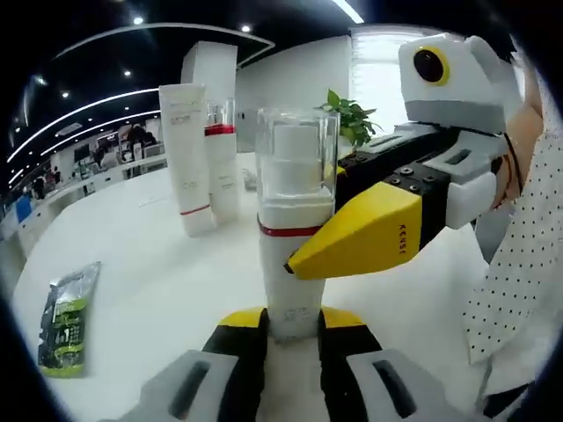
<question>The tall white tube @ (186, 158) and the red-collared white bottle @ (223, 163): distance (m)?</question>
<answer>0.049 m</answer>
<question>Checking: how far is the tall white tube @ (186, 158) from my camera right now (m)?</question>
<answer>0.174 m</answer>
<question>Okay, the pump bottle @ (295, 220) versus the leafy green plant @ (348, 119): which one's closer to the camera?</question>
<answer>the pump bottle</answer>
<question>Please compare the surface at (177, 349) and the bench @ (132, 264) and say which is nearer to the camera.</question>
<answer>the surface at (177, 349)</answer>
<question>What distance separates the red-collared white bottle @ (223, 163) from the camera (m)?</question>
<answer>0.212 m</answer>
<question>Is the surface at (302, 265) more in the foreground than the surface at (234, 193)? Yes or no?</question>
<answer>yes</answer>
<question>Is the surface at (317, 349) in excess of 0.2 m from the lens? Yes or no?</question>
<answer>no</answer>
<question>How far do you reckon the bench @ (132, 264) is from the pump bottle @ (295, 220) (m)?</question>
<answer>0.206 m</answer>
